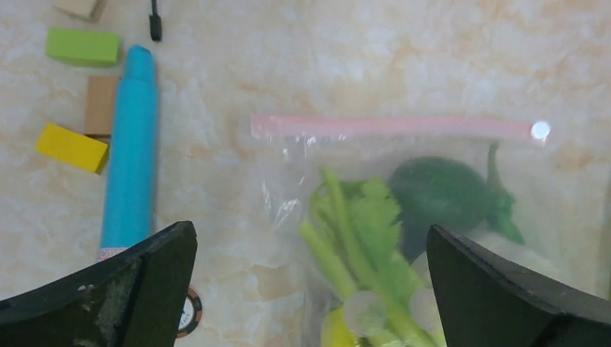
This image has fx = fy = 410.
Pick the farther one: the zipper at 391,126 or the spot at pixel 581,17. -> the spot at pixel 581,17
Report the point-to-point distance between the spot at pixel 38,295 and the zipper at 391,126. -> 0.331 meters
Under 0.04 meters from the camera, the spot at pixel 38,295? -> no
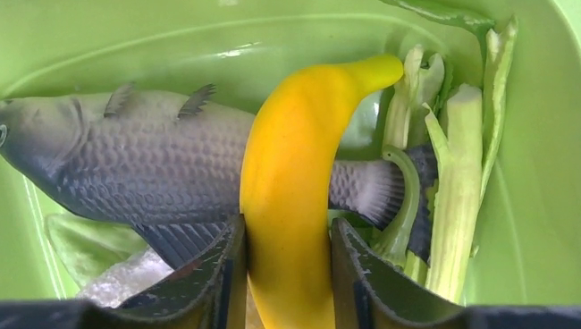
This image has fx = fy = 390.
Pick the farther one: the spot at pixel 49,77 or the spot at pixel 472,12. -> the spot at pixel 49,77
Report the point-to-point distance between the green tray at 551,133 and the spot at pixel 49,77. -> 0.211 meters
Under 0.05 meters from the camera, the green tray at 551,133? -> no
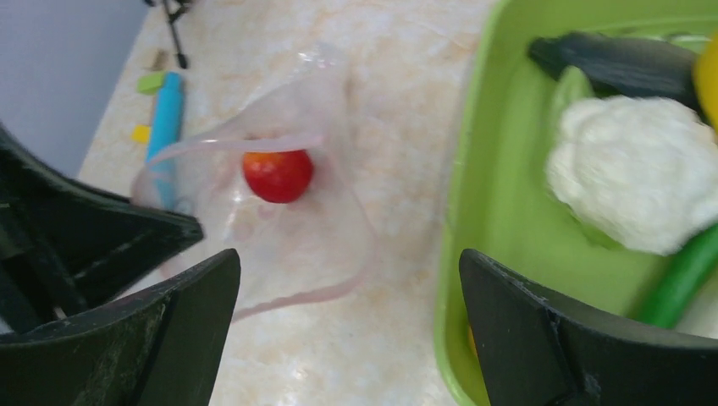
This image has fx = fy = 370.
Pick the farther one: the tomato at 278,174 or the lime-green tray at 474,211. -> the tomato
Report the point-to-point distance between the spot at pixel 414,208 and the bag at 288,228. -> 0.145 meters
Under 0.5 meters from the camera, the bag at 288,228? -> yes
